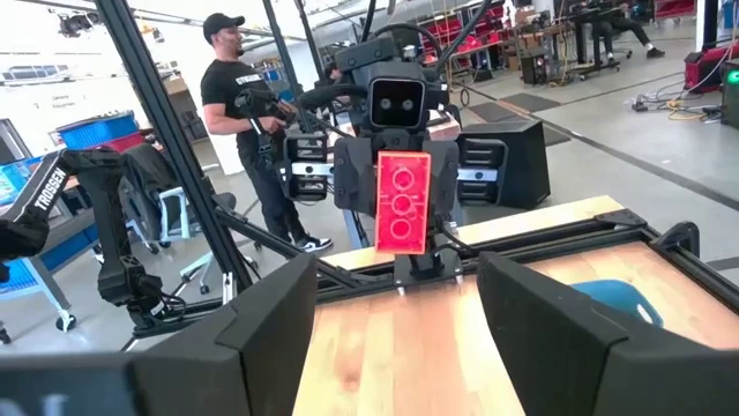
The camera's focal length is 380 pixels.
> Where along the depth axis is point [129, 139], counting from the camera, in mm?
about 3513 mm
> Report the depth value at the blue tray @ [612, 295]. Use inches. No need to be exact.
about 18 in
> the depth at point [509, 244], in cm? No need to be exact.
about 69 cm
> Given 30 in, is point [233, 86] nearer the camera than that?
no
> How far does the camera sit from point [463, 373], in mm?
about 476 mm
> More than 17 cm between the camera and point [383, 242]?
yes
